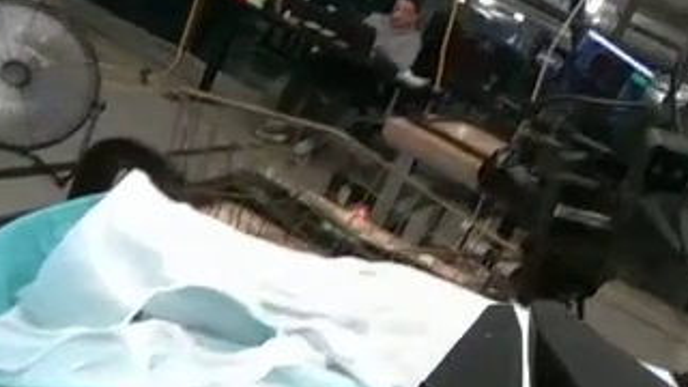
If I drew a straight line from the point at (459, 48) to the point at (493, 44), how long would it be? I need it in meters.
0.23 metres.

If I'm looking through this camera, how far away is the point at (566, 366)? I need it in meters.
0.08 metres.

How far is the point at (493, 44) from where the picture was taken? I need it in meters.
4.54 metres.

If you stretched a string from the point at (72, 192) straight to the point at (566, 366), how long would it be? I need it in meters.
0.70 metres.

